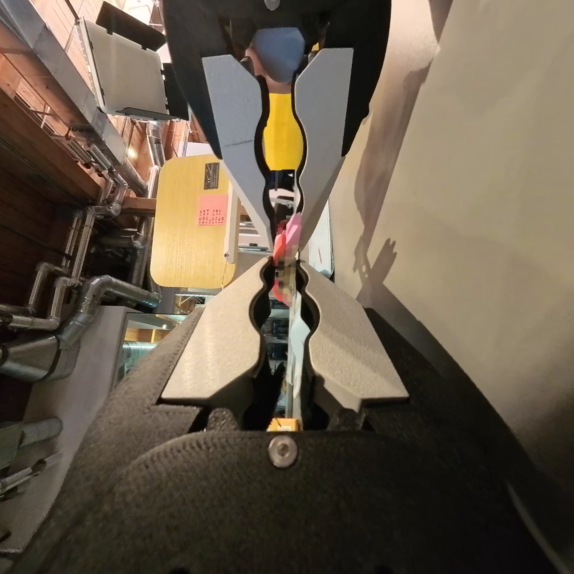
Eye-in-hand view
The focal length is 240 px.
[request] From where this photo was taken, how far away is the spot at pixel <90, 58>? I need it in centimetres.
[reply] 66.9 cm
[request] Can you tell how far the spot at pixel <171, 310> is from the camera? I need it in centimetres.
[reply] 400.5 cm
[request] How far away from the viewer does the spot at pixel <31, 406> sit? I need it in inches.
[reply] 95.9 in
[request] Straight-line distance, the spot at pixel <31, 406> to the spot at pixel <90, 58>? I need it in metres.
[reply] 3.269 m
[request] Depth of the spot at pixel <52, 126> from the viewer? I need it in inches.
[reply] 111.2 in
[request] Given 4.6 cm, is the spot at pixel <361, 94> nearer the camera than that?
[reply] no
